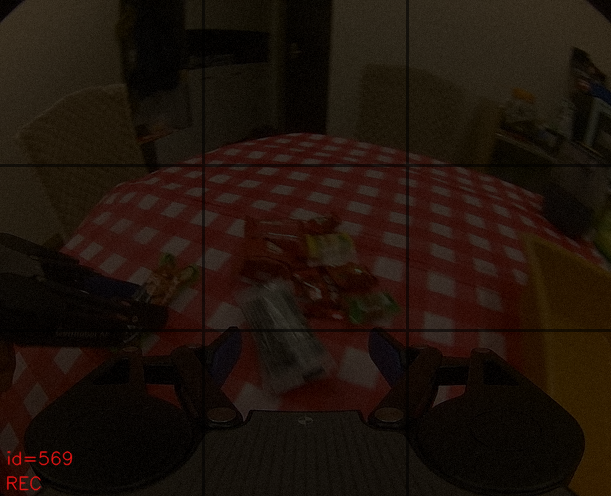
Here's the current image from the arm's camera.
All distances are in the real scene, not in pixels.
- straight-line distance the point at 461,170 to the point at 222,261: 51 centimeters
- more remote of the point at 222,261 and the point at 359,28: The point at 359,28
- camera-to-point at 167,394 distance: 15 centimeters
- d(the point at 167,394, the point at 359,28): 148 centimeters
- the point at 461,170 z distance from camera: 51 centimeters
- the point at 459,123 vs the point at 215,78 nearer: The point at 459,123
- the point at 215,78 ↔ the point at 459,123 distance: 202 centimeters
